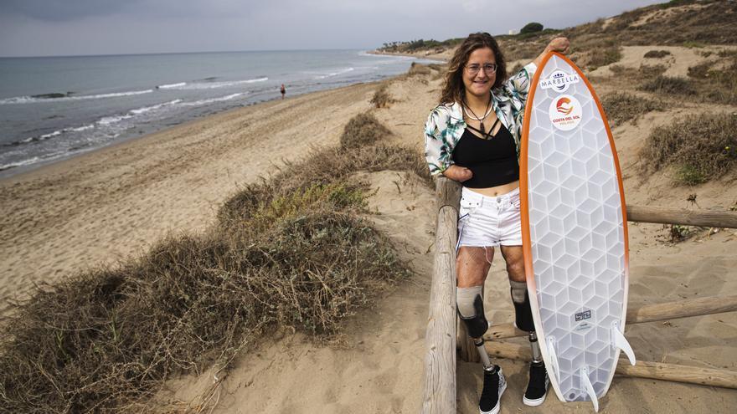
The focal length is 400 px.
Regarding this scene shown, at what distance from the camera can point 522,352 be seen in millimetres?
2648

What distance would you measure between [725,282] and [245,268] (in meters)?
4.07

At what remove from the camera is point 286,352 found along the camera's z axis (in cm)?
285

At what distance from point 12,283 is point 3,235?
8.98ft

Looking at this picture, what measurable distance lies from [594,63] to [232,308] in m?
18.0

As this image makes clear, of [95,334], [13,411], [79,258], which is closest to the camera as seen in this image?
[13,411]

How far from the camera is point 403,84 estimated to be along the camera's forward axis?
55.9 feet

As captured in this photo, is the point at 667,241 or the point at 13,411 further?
the point at 667,241

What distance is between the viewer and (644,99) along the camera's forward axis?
8078 mm

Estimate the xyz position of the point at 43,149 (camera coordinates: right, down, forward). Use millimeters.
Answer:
(-13026, -2319, 15945)

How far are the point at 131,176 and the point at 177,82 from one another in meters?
35.7

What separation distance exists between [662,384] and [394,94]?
46.6ft

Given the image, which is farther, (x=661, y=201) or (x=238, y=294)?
(x=661, y=201)

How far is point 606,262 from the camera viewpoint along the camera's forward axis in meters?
2.40

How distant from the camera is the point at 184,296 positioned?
296 cm

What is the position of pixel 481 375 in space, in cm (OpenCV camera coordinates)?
(75, 111, 262)

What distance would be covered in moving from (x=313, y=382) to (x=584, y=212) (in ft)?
6.69

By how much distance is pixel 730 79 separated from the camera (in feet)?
32.7

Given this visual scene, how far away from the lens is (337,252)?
3316mm

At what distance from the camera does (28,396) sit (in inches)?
98.1

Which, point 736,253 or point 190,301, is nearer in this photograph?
point 190,301

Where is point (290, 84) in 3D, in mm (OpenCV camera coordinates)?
(-7096, -11081, 36000)

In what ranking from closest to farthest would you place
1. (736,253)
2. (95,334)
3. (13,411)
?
(13,411), (95,334), (736,253)
